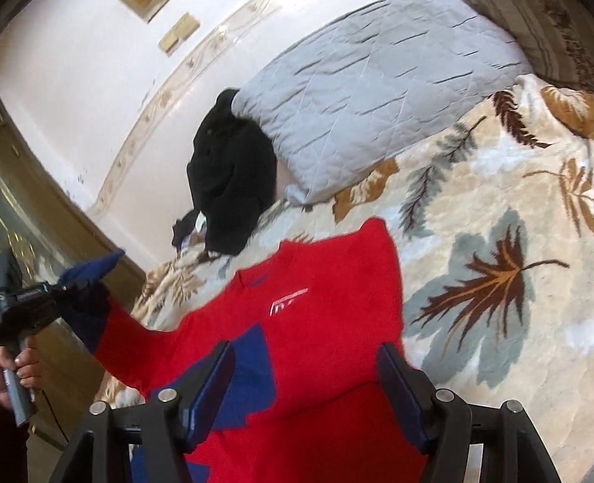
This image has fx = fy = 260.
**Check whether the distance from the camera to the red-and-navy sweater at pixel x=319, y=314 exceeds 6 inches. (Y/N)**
Y

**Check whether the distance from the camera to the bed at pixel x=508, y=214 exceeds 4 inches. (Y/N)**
Y

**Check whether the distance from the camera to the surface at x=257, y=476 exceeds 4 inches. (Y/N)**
Y

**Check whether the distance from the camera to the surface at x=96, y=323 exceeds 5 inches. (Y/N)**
Y

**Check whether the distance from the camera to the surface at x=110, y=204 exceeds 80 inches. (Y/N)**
N

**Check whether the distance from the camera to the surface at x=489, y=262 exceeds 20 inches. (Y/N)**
N

